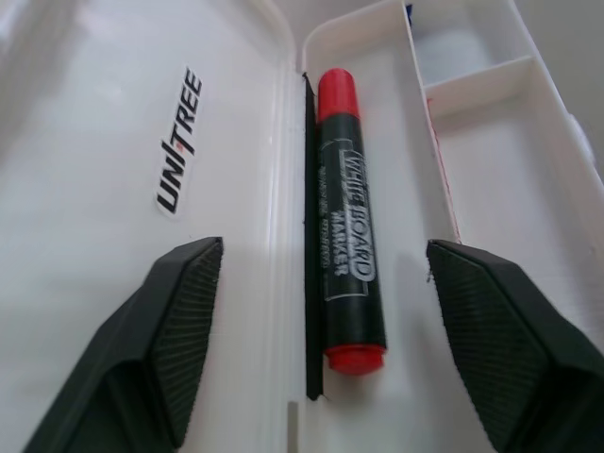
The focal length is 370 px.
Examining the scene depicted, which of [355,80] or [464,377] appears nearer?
[464,377]

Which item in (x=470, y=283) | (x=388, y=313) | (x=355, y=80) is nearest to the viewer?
(x=470, y=283)

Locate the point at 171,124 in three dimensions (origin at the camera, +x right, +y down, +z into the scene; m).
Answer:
(-0.039, -0.031, 0.111)

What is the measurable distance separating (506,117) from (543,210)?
37 mm

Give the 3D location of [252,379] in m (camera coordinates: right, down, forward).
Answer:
(-0.013, 0.040, 0.098)

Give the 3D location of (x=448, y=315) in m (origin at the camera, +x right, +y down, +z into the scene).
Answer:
(0.034, 0.021, 0.087)

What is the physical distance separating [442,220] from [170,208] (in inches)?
3.18

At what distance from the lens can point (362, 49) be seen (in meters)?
0.168

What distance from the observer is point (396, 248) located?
4.73 inches

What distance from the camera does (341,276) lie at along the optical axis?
107 mm

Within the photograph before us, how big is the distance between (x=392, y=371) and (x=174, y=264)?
6.6 centimetres

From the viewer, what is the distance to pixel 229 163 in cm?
12.5

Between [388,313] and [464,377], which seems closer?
[464,377]

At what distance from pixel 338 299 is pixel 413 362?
0.027 m

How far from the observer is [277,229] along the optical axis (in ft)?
0.410

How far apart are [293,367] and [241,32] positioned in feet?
0.448

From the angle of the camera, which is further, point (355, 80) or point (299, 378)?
point (355, 80)

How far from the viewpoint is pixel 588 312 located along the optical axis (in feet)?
0.312

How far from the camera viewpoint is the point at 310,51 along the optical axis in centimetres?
17.3

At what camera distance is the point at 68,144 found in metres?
0.090

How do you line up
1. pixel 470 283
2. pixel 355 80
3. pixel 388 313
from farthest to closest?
pixel 355 80
pixel 388 313
pixel 470 283

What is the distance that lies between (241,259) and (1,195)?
0.060 meters

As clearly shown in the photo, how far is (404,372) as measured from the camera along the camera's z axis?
10.1cm
